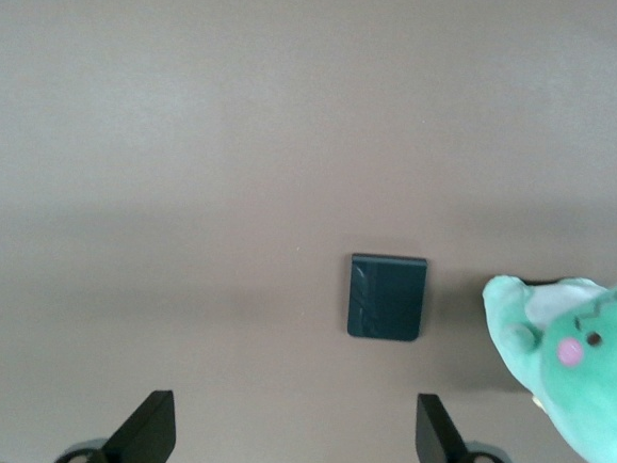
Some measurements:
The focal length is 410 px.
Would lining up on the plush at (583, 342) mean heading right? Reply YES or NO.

YES

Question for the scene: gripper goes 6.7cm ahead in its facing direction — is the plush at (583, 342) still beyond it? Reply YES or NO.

YES

